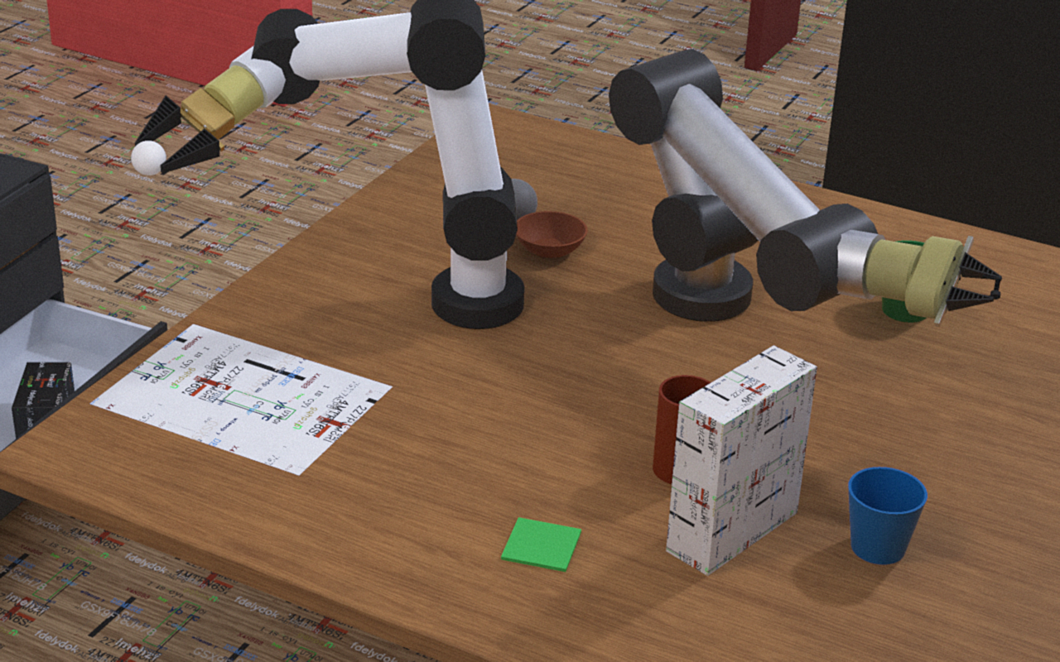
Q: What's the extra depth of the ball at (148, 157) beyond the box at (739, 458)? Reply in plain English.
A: Behind the box at (739, 458), at a greater camera distance, sits the ball at (148, 157), by 0.35 m.
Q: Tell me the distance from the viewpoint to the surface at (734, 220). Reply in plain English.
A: The surface at (734, 220) appears at a camera distance of 2.33 m.
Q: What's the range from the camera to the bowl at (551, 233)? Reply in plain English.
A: The picture puts the bowl at (551, 233) at a depth of 2.55 m.
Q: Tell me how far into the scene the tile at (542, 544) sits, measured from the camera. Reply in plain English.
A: Measured from the camera, the tile at (542, 544) is 1.96 m away.
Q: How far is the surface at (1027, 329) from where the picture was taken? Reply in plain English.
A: From where the picture was taken, the surface at (1027, 329) is about 2.39 m away.
